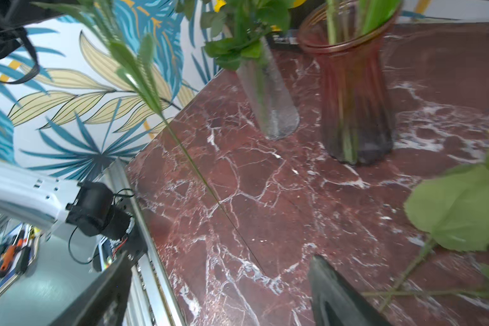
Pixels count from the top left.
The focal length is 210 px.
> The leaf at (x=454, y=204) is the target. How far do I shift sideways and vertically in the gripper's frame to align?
right 255 millimetres, then down 71 millimetres
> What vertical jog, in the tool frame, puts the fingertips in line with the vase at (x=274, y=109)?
down 44 millimetres
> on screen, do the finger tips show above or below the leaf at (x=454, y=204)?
below
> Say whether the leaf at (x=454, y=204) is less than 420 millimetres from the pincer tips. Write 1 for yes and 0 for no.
1
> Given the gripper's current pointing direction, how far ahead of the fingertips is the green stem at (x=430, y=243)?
118 millimetres
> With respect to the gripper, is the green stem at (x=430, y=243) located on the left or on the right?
right
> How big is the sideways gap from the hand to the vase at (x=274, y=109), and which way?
right 108 millimetres
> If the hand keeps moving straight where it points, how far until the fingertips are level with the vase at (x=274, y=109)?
340 millimetres
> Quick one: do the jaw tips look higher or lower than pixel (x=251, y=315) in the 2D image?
higher
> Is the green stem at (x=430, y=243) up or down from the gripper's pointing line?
down
